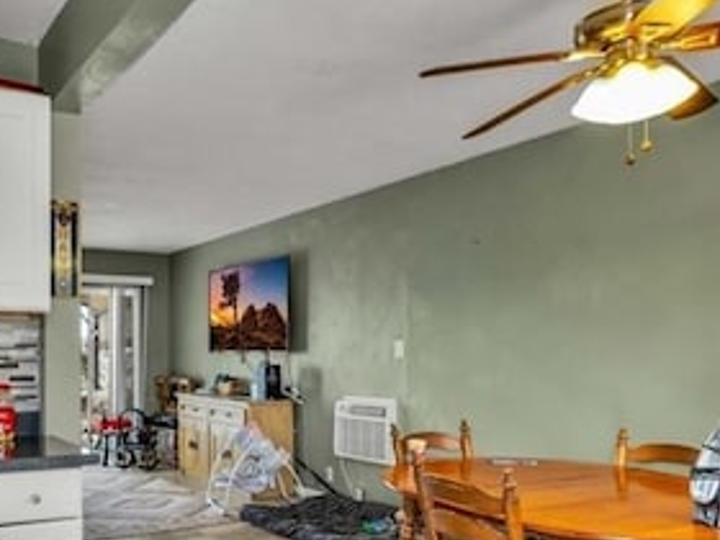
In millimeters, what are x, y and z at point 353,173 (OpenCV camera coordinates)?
(-89, -607, 4750)

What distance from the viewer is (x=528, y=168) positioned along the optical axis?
13.9 ft

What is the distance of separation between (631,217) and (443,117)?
40.3 inches

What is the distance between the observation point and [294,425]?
5.75 m

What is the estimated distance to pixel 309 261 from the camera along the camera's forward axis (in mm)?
5817

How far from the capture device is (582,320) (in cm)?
393

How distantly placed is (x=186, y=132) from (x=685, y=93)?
225 cm

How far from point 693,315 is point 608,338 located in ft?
1.34

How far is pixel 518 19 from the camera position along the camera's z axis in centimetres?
271

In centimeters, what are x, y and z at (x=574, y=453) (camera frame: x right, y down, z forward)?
(109, 99, 389)

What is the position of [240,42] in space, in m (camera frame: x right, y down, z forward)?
(-0.47, -0.83, 2.66)

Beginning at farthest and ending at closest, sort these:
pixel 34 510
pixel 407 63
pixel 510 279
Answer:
pixel 510 279 → pixel 407 63 → pixel 34 510

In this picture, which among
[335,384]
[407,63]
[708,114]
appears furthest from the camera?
[335,384]

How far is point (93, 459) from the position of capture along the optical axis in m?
1.96

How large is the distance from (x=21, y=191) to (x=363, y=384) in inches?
137

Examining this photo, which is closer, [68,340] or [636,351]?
[68,340]

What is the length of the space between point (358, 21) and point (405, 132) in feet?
4.44

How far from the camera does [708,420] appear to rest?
135 inches

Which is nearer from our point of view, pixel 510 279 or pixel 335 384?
pixel 510 279

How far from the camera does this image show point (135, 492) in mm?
5227

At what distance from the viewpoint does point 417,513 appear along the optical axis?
2835 mm

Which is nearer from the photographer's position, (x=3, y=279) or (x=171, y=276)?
(x=3, y=279)

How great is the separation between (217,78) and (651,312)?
90.5 inches
